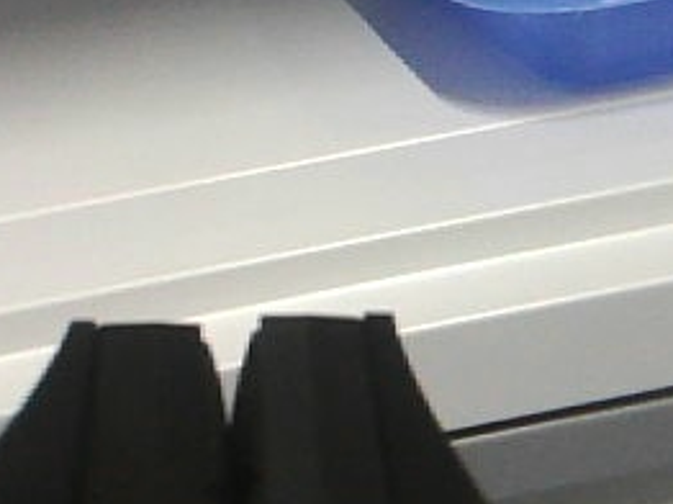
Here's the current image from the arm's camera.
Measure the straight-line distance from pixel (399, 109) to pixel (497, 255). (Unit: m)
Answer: 0.093
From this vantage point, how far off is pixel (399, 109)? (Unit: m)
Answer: 0.359
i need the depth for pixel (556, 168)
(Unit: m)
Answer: 0.307
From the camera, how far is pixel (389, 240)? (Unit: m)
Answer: 0.285
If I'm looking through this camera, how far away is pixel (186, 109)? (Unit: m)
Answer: 0.388
